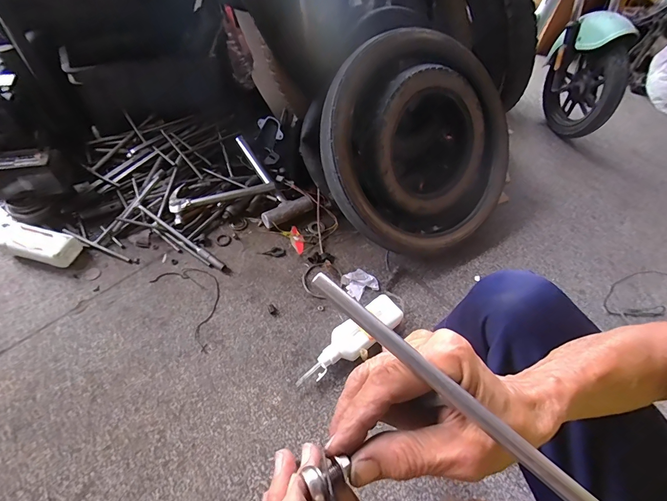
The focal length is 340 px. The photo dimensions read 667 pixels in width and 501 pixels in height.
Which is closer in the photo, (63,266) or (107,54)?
(63,266)

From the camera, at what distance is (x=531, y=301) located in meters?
0.332

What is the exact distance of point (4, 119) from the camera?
32.86 inches

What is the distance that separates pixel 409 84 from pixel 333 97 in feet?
0.670

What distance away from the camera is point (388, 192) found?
90.7 cm

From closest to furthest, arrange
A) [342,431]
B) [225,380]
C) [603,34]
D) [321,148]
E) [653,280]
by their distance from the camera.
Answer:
[342,431], [225,380], [321,148], [653,280], [603,34]

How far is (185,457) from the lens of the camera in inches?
24.61

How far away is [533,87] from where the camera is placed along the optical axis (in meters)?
1.630

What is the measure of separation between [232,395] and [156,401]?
0.147 metres

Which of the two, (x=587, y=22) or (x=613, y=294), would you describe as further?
(x=587, y=22)

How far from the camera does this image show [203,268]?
0.871 meters

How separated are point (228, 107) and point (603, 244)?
50.48 inches

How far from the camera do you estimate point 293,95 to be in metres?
0.927

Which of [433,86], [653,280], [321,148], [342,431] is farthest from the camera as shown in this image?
[653,280]

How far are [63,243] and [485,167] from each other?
3.766 ft

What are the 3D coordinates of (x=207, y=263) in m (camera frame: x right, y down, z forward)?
(-0.326, 0.033, 0.877)

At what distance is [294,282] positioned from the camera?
2.821 feet

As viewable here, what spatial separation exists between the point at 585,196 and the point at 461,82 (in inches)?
28.78

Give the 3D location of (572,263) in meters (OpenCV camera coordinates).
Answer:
(0.706, 0.038, 1.005)

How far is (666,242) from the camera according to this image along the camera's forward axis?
117.9cm

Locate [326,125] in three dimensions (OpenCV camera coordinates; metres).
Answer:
(-0.017, -0.281, 0.767)

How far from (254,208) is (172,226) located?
223 millimetres

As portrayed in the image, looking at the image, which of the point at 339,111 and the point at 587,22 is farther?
the point at 587,22
